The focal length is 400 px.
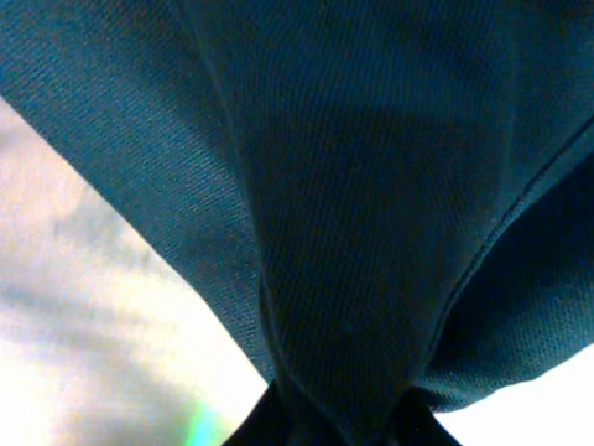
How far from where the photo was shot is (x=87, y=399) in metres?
0.189

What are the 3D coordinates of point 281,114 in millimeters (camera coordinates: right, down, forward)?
(-3, -24, 89)

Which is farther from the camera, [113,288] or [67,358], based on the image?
[67,358]

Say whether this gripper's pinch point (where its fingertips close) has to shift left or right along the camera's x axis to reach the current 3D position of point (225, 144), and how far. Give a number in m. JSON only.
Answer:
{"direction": "left", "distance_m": 0.028}

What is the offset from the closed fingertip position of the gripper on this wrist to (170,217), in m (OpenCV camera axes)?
(-0.046, -0.036, 0.028)

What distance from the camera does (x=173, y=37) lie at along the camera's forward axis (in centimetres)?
9.9

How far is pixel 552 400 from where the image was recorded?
13.8cm

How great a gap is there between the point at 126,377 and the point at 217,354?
46 millimetres

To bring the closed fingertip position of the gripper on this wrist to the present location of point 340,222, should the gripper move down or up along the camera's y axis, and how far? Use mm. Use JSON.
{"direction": "up", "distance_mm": 34}

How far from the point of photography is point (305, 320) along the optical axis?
82 millimetres

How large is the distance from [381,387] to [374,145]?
0.050 meters

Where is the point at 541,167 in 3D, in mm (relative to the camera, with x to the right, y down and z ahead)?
(66, -15, 102)

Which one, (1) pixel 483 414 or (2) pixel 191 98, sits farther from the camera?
(1) pixel 483 414

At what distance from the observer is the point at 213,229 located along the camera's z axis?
0.123 metres

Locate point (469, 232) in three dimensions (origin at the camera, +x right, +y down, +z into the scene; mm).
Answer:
(45, 2, 100)

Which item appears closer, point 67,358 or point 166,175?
point 166,175

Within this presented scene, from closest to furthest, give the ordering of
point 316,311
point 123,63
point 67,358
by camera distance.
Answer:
point 316,311 → point 123,63 → point 67,358

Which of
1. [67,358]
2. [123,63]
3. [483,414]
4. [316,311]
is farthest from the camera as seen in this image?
[67,358]

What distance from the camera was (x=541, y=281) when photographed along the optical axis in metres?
0.103

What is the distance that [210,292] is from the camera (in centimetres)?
12.9

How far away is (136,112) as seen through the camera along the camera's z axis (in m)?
0.110

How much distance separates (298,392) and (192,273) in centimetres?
6.1

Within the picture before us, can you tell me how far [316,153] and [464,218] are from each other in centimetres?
4.2

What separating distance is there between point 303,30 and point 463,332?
3.57 inches

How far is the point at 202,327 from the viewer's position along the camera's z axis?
0.499ft

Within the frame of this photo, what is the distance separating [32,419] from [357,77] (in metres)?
0.221

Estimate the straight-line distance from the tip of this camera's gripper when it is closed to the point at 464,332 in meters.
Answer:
0.043
